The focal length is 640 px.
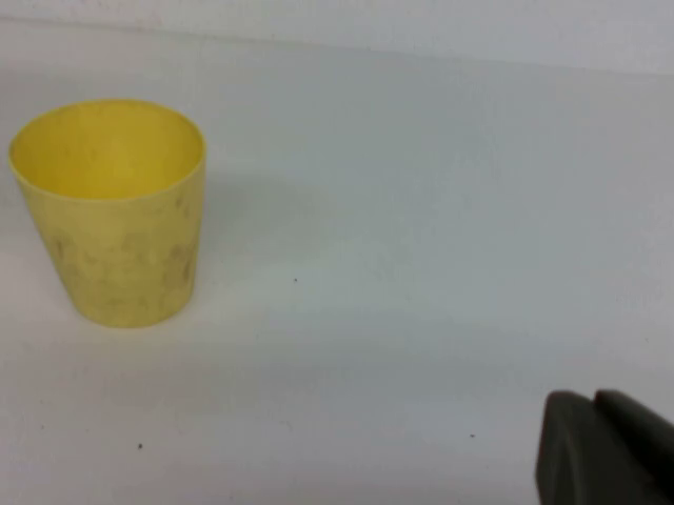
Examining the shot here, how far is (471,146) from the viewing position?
462mm

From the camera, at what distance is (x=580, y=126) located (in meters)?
0.498

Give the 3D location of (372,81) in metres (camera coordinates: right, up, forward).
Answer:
(0.030, 0.151, 0.523)

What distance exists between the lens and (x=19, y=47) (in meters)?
0.497

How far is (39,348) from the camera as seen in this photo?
29.2cm

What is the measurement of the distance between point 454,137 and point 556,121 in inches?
3.64

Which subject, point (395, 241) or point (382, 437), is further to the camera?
point (395, 241)

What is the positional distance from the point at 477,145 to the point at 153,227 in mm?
280

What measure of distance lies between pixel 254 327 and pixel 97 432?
86 millimetres

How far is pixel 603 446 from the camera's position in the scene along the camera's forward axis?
0.311ft

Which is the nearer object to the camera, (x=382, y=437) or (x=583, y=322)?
(x=382, y=437)

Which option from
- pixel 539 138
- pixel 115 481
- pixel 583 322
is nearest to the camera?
pixel 115 481

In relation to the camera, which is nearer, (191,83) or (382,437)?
(382,437)

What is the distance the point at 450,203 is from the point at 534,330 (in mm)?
110

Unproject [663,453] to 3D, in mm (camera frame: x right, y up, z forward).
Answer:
(47, -27, 93)

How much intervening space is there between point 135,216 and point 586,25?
47.0 cm

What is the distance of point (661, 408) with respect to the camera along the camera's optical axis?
0.305m

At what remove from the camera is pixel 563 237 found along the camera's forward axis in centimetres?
39.4

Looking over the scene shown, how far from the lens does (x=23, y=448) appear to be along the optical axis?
0.838 feet

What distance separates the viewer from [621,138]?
49.2cm

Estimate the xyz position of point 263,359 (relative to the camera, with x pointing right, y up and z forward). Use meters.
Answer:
(-0.034, -0.044, 0.301)

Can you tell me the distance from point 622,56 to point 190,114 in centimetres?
39.2

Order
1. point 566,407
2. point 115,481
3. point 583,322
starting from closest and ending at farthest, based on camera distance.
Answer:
point 566,407 < point 115,481 < point 583,322
